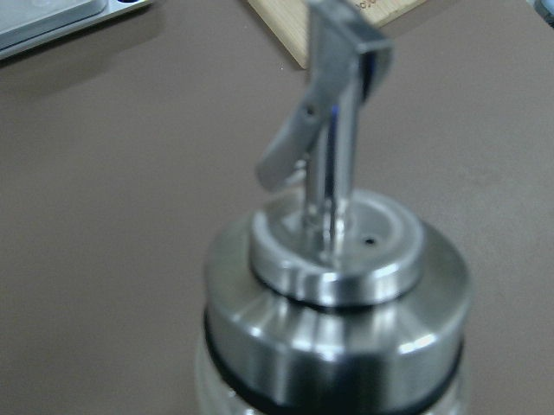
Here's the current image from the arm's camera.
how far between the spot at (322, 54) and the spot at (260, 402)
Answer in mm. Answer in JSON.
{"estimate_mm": 166}

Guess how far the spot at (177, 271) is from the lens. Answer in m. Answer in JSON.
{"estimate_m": 0.333}

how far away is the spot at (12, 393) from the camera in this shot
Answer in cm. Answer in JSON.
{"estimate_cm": 29.2}

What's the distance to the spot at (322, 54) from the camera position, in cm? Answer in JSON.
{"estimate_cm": 15.9}

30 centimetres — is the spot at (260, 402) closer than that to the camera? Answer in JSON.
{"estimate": true}

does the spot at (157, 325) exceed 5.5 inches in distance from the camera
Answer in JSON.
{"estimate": true}

